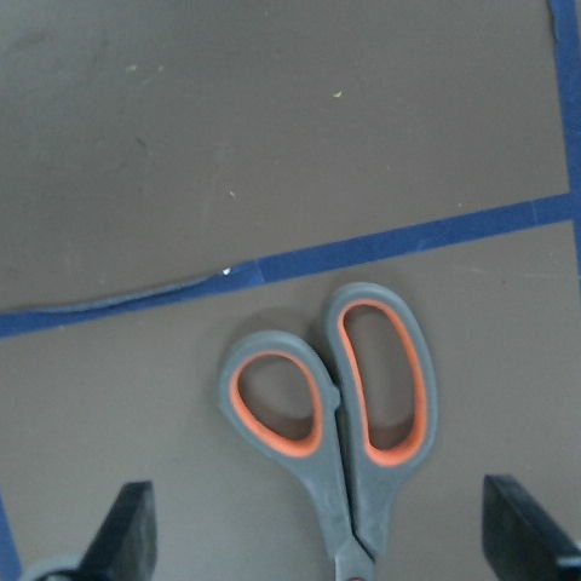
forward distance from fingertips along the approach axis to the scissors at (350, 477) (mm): 56
